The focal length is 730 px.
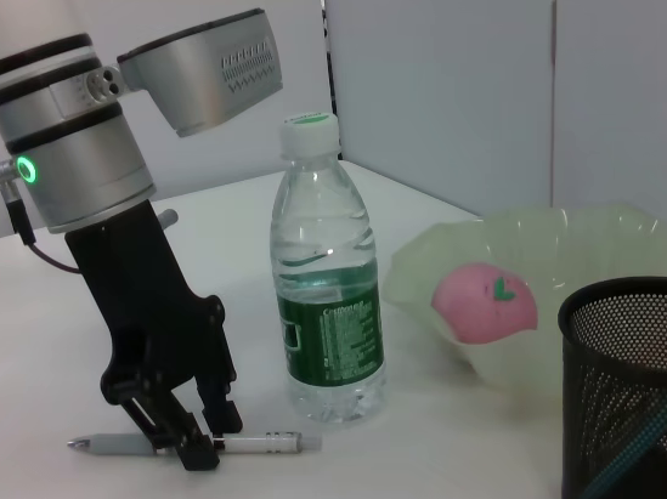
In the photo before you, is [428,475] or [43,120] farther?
[428,475]

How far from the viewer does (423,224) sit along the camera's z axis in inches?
28.75

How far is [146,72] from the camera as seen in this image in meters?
0.329

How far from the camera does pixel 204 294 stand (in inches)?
24.67

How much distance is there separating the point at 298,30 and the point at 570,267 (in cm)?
50.5

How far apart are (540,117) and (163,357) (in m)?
0.391

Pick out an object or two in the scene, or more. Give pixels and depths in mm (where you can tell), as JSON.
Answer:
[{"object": "clear plastic bottle", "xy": [327, 299]}, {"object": "thin grey pen", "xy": [252, 444], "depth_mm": 420}]

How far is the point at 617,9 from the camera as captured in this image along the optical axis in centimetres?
51.4

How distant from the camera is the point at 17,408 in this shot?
492 millimetres

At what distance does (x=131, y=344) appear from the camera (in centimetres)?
37.4

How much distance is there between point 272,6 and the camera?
88.5 cm

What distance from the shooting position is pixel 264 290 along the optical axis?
0.623 metres

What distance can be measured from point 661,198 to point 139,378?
14.96 inches

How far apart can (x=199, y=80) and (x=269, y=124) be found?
2.013ft

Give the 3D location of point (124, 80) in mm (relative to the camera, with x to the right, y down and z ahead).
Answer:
(-97, -78, 343)

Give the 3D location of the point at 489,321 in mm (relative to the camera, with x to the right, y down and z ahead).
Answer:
(95, 44, 449)

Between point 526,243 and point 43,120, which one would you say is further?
point 526,243

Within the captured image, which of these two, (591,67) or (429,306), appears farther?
(591,67)
